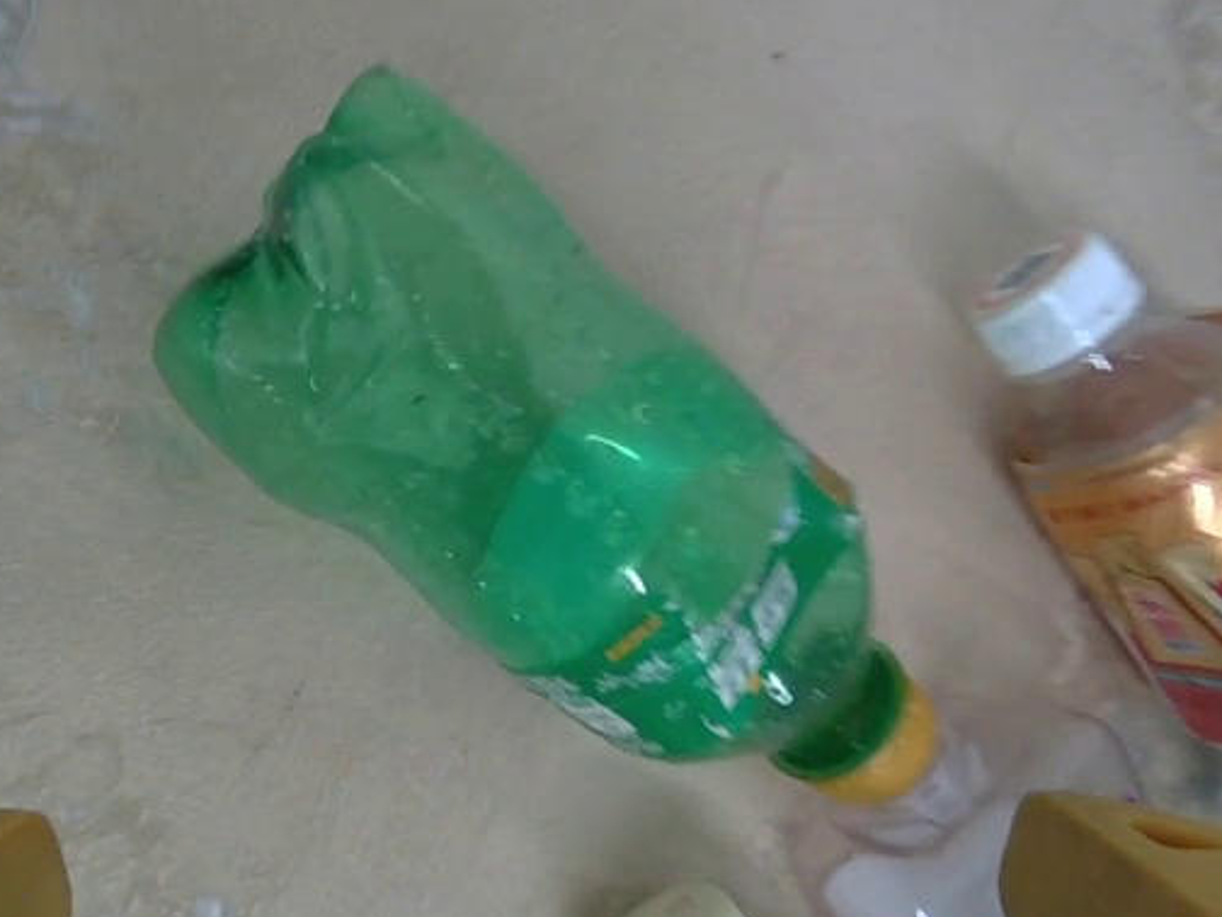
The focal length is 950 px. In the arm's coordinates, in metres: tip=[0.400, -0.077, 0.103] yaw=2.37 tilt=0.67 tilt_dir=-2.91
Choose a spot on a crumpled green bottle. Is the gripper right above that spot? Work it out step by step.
Crumpled green bottle: at (527, 530)
Going straight down, the gripper lands at: (338, 727)
Gap right in the image ≈ 0.012 m
Gap up in the image ≈ 0.033 m
Image right, in the arm's axes = (cos(yaw), sin(yaw)) = (cos(2.37), sin(2.37)) = (-0.717, 0.697)
Image up, in the arm's axes = (-sin(yaw), cos(yaw)) = (-0.697, -0.717)
Move = gap right × image right + gap up × image up = 0.012 × (-0.717, 0.697) + 0.033 × (-0.697, -0.717) = (-0.032, -0.015) m
Target = tip + move = (0.400, -0.077) + (-0.032, -0.015) = (0.368, -0.092) m
Length of the move = √((-0.032)² + (-0.015)²) = 0.035 m
Lined up (within 0.02 m)? 0.035 ≥ 0.02, so no
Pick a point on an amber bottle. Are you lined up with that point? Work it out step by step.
Amber bottle: at (1169, 493)
Going straight down, the gripper lands at: (338, 727)
Gap right in the image ≈ 0.155 m
Gap up in the image ≈ 0.045 m
Image right, in the arm's axes = (cos(yaw), sin(yaw)) = (cos(2.37), sin(2.37)) = (-0.717, 0.697)
Image up, in the arm's axes = (-sin(yaw), cos(yaw)) = (-0.697, -0.717)
Move = gap right × image right + gap up × image up = 0.155 × (-0.717, 0.697) + 0.045 × (-0.697, -0.717) = (-0.142, 0.076) m
Target = tip + move = (0.400, -0.077) + (-0.142, 0.076) = (0.258, -0.001) m
Length of the move = √((-0.142)² + 0.076²) = 0.161 m
Lined up (within 0.02 m)? 0.161 ≥ 0.02, so no
